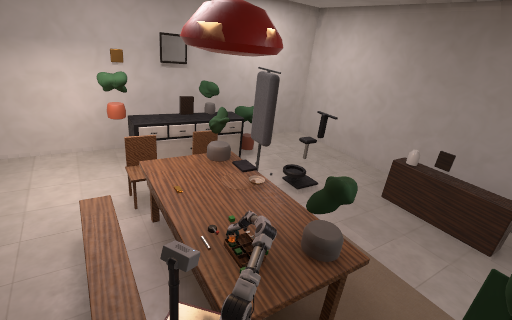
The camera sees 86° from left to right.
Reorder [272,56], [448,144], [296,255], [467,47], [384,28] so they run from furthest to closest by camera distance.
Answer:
[272,56] → [384,28] → [448,144] → [467,47] → [296,255]

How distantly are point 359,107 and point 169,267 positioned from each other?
18.869 ft

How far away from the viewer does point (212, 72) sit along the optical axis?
5.818 meters

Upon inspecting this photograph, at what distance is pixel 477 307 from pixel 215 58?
18.334 feet

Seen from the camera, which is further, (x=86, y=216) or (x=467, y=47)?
(x=467, y=47)

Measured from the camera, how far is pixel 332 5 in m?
6.082

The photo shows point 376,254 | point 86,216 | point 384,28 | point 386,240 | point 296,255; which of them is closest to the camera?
point 296,255

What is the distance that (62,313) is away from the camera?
7.378 feet

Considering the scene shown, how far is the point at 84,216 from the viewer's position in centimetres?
268.3

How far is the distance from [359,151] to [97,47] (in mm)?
5470

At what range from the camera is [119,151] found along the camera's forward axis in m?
5.254

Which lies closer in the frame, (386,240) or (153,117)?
(386,240)

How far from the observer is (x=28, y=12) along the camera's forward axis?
3.991 m

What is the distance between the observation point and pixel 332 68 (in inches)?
257.48

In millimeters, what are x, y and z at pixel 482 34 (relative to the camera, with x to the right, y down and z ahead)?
(3378, -1872, 4125)

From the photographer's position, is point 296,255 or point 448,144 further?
point 448,144

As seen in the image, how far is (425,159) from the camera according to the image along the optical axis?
503.4 centimetres

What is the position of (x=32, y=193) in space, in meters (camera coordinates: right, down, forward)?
(-3.001, 0.450, 3.713)

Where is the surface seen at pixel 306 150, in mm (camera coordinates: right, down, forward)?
(848, -159, 4642)

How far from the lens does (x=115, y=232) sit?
2.524m

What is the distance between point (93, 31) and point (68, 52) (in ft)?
1.697

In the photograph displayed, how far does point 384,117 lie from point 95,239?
534.4 centimetres

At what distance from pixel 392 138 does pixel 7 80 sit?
6.638m
